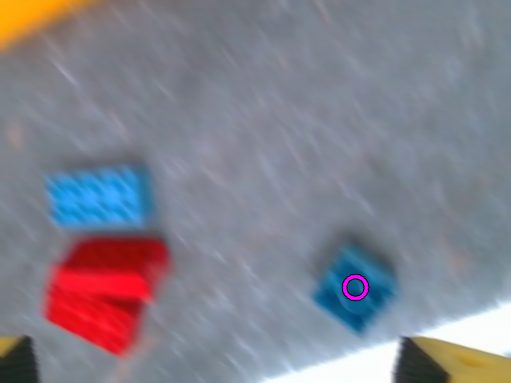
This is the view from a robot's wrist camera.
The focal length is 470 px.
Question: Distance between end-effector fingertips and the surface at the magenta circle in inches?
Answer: 6.0

